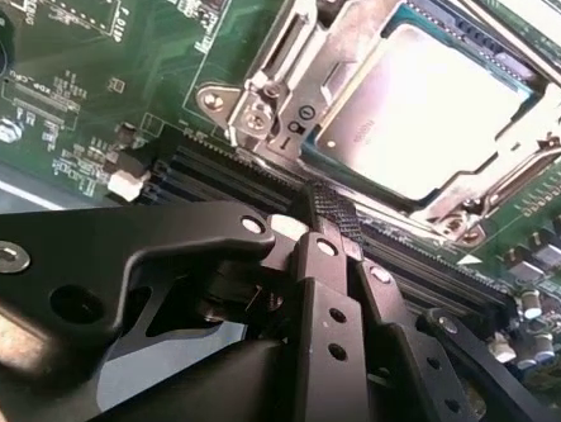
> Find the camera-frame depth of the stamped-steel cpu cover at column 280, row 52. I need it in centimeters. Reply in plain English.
In this image, the depth of the stamped-steel cpu cover at column 280, row 52 is roughly 12.3 cm.
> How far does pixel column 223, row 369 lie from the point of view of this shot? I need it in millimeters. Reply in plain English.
Along the camera's viewing axis, pixel column 223, row 369 is 77 mm out.
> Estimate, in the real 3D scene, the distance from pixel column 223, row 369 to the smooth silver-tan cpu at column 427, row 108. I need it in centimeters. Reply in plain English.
The 3D distance between pixel column 223, row 369 and the smooth silver-tan cpu at column 427, row 108 comes to 8.4 cm.
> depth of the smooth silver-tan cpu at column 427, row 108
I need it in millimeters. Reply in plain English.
The smooth silver-tan cpu at column 427, row 108 sits 126 mm from the camera.
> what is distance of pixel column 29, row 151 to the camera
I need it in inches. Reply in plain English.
In this image, the depth of pixel column 29, row 151 is roughly 6.6 in.
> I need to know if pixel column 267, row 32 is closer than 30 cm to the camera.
yes
